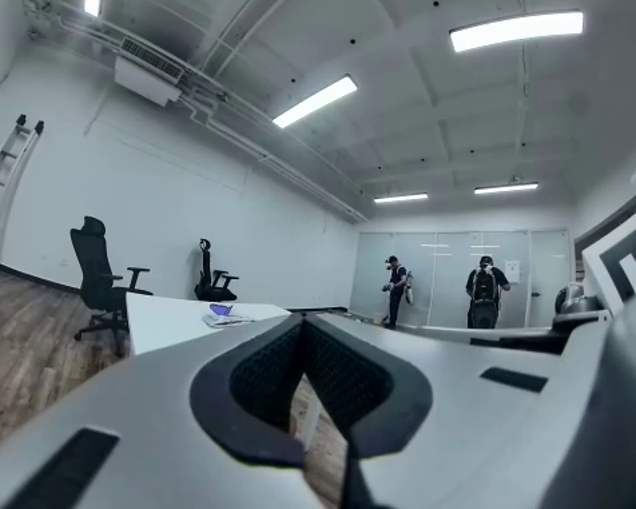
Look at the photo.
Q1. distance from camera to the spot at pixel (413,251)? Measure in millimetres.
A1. 4867

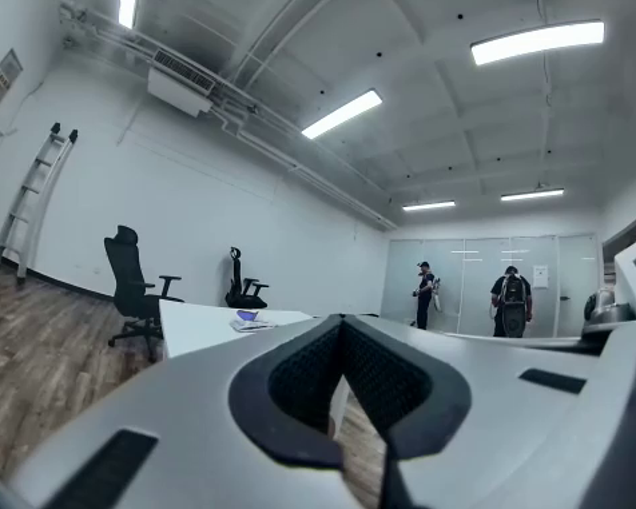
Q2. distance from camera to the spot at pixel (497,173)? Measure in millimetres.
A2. 2875

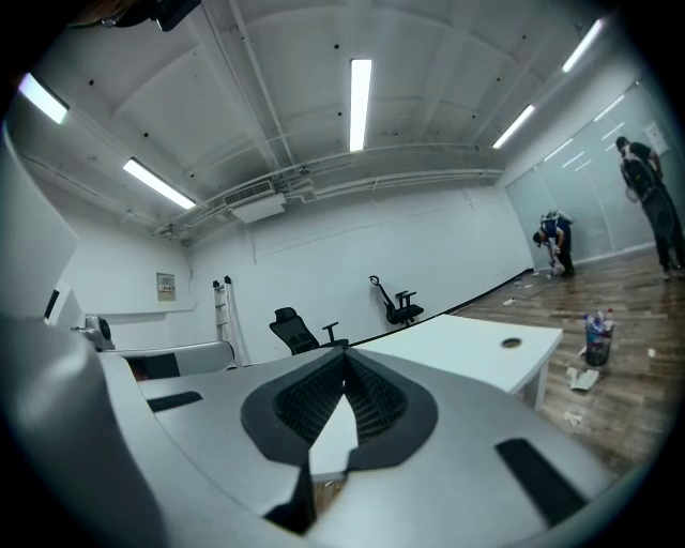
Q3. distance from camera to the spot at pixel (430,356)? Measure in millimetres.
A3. 428

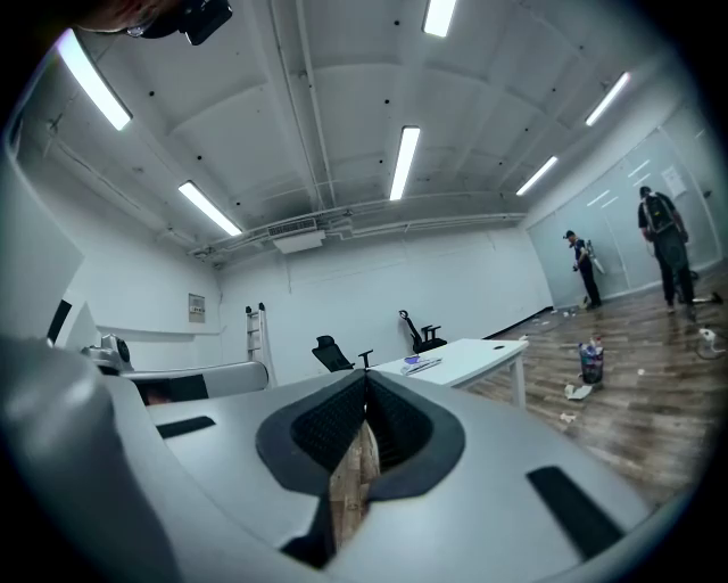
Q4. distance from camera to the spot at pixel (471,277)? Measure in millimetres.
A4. 3519

